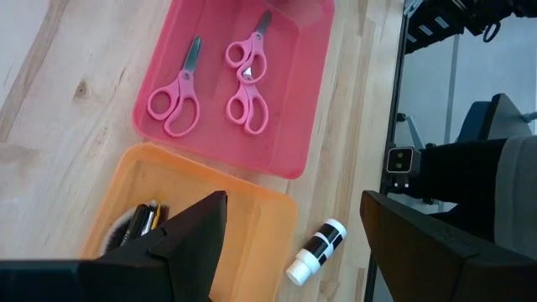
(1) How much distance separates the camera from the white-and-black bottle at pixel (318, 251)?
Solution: That's 35.7cm.
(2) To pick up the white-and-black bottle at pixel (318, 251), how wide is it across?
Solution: Around 3.3cm across.
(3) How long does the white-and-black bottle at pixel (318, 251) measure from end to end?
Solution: Probably 10.3cm.
